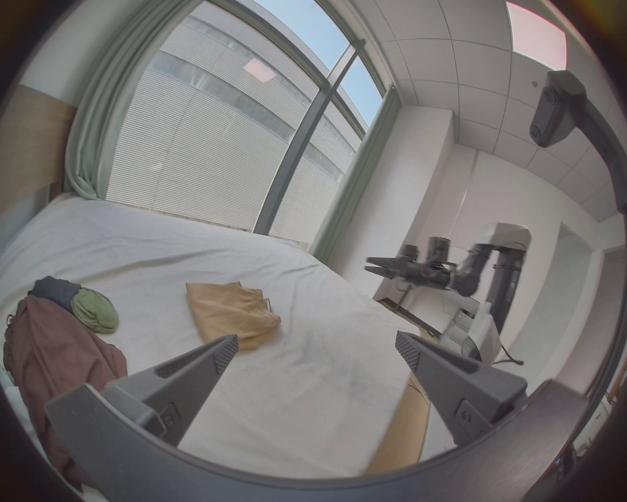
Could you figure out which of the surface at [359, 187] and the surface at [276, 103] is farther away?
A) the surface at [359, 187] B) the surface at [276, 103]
A)
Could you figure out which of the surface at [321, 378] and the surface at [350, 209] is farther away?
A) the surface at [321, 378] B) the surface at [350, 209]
B)
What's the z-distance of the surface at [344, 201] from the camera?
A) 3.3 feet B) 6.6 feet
B)
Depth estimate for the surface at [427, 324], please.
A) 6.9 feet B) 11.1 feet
A)
